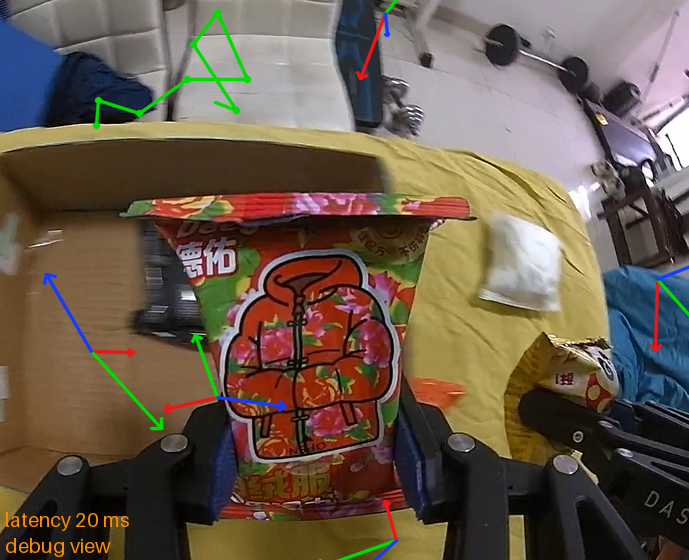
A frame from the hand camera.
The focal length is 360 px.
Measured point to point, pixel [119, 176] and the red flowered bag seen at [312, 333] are 260 mm apart.
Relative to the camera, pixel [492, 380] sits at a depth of 372 mm.
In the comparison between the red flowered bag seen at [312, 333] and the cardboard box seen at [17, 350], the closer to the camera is the red flowered bag.
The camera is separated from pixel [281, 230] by 84 mm.
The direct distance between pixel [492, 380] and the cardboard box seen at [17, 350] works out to 485 mm.
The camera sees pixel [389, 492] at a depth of 93 mm.
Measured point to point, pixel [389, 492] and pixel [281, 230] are 81 mm apart.
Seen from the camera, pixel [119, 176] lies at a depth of 249 mm.
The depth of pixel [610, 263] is 1598 mm.
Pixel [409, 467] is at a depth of 78 mm.
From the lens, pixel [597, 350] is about 145 mm away.
